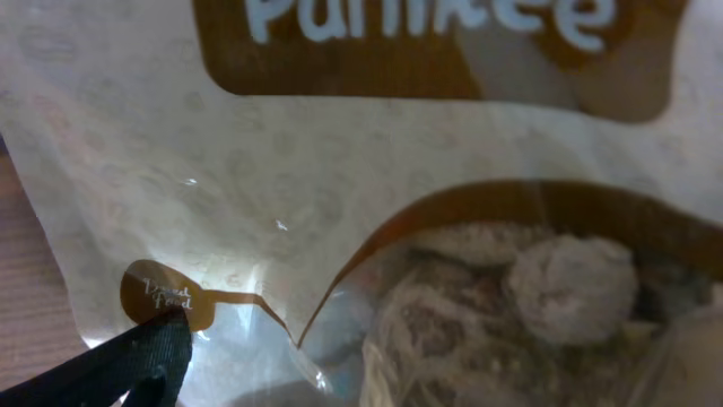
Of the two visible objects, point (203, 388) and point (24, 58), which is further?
point (203, 388)

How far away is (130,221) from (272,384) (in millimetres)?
54

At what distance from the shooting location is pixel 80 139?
0.073 m

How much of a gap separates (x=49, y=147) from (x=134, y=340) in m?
0.044

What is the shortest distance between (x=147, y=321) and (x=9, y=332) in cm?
5.1

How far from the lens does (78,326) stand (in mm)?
98

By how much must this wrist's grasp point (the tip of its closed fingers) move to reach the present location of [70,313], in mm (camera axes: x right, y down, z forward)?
(-79, -4, 4)

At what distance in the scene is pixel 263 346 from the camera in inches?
3.66

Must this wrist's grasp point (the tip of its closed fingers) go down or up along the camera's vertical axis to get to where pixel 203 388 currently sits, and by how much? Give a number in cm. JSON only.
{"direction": "down", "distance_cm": 1.8}

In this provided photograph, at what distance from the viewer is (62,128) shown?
0.235 ft

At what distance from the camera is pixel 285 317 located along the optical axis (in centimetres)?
8.9

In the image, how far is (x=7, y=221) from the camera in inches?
3.35

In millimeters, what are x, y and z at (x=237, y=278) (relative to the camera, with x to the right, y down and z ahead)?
(-30, 17, 86)

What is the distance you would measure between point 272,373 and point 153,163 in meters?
0.060

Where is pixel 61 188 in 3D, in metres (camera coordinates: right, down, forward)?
(-0.065, -0.003, 0.078)

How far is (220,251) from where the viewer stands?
0.084m

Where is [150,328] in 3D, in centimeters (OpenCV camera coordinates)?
(-5.0, 2.9, 8.5)

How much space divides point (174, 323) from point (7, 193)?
0.047 m

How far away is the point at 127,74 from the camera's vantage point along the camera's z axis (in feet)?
0.217

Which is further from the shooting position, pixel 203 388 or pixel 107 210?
pixel 203 388

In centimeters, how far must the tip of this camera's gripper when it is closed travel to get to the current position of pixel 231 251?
3.9

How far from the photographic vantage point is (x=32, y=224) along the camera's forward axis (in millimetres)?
85

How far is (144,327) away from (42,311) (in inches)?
1.54
